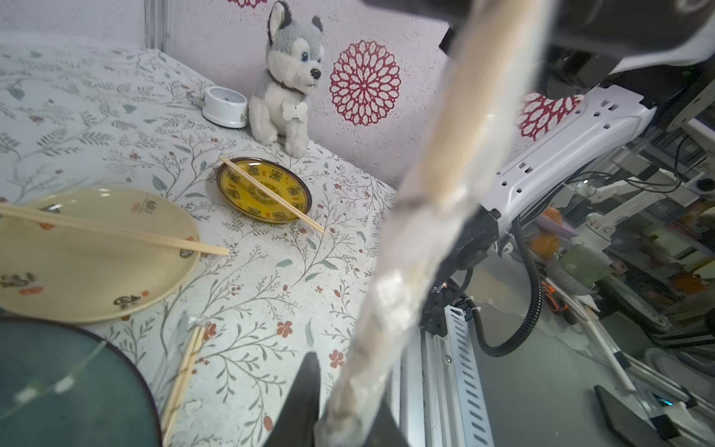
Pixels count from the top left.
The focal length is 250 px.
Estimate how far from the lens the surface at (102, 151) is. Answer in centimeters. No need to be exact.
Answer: Maybe 33 centimeters.
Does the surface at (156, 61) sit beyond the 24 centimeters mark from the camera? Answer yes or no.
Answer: yes
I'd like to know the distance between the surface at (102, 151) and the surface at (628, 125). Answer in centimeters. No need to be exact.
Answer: 63 centimeters
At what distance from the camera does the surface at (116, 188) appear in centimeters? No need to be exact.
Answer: The camera is 28 centimeters from the surface at (116, 188).
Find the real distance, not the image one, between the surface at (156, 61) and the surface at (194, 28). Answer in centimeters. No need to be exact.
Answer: roughly 15 centimeters
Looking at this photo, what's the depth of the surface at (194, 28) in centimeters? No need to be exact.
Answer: The depth is 65 centimeters.
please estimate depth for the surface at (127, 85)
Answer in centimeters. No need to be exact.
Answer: Roughly 46 centimeters.
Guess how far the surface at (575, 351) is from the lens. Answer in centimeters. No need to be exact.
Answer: 48 centimeters, roughly.
